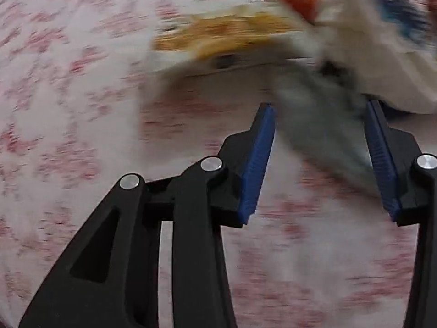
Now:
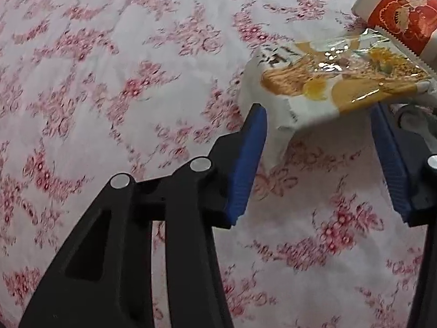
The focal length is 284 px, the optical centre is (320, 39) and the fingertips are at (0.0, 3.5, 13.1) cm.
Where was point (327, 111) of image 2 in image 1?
[187, 61]
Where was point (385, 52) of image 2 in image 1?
[270, 15]
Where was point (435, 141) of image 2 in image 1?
[302, 90]
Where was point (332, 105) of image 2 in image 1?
[193, 54]
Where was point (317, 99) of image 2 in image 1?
[185, 51]
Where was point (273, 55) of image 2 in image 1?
[172, 25]
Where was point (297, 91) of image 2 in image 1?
[177, 47]
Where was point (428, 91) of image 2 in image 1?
[290, 41]
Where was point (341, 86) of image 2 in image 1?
[212, 42]
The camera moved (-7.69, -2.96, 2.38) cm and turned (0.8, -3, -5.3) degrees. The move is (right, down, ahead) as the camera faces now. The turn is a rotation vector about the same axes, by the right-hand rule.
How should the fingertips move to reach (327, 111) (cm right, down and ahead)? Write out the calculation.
In image 1: (187, 61)
Lens distortion: too large to triangulate
Estimated depth ≈ 14.1 cm
Right of the camera = (x − centre x) × depth / focal length = (327 − 320) × 14.1 / 284 = 0.3 cm
Down from the camera = (y − centre y) × depth / focal length = (111 − 39) × 14.1 / 284 = 3.6 cm
Offset = (right, down, depth) − fingertips = (0.3, 3.6, 14.1) − (0.0, 3.5, 13.1) = (0.3, 0.1, 1.0) cm
Would closing now pinch that exact spot? maybe
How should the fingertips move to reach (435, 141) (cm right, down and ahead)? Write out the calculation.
In image 1: (302, 90)
Lens distortion: too large to triangulate
Estimated depth ≈ 16.5 cm
Right of the camera ≈ 7.5 cm
Down from the camera ≈ 6.6 cm
Offset = (right, down, depth) − fingertips = (7.5, 6.6, 16.5) − (0.0, 3.5, 13.1) = (7.5, 3.1, 3.4) cm
Would closing now pinch that exact spot? no
